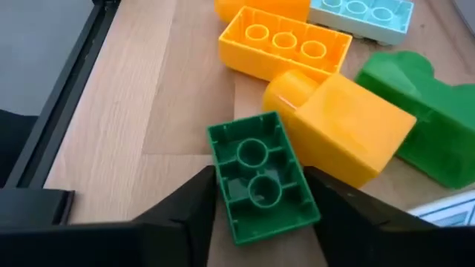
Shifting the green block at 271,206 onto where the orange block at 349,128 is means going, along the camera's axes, 3.0 centimeters right, 2.7 centimeters up and 0.7 centimeters forward.
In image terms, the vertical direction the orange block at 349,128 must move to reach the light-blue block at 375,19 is up.
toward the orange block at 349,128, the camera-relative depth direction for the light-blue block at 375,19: closer
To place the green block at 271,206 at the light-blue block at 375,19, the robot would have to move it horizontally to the right in the image.
